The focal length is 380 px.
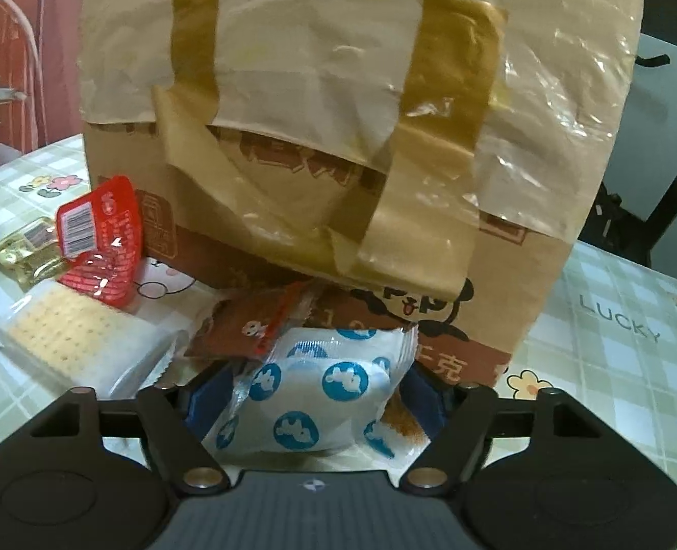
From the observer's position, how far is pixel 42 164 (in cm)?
35.0

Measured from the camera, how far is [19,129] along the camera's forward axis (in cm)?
38.3

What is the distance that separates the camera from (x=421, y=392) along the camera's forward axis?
0.108 metres

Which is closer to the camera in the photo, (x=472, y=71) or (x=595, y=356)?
(x=472, y=71)

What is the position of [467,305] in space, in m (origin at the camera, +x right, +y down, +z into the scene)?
(0.052, 0.012, 0.148)

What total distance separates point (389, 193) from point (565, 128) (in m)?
0.066

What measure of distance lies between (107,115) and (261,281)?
0.444ft

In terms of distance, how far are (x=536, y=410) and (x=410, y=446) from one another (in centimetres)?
7.9

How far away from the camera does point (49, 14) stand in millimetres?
330

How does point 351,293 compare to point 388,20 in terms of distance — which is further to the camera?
point 351,293

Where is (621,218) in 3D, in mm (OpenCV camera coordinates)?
(782, -155, 829)

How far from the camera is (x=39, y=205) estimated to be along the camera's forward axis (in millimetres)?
273

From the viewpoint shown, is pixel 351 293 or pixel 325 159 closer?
pixel 325 159

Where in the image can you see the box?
(547, 295)

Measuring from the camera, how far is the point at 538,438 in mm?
65

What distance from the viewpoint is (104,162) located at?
0.663 feet

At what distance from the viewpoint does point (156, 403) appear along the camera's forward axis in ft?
0.260

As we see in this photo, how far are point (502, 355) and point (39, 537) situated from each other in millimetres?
166
